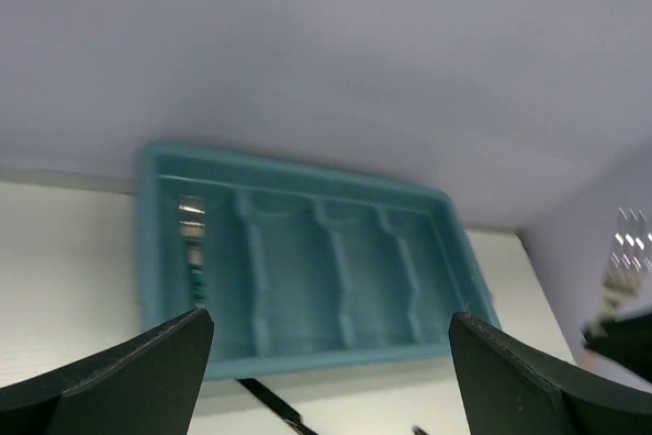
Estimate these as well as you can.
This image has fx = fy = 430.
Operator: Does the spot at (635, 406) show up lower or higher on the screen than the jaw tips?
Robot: lower
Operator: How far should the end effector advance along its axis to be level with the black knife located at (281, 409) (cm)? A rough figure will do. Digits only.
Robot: 12
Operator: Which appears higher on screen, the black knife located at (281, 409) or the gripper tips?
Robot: the gripper tips
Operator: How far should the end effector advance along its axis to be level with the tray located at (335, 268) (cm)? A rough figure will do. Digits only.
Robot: 30
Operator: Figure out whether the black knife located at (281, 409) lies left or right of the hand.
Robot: left
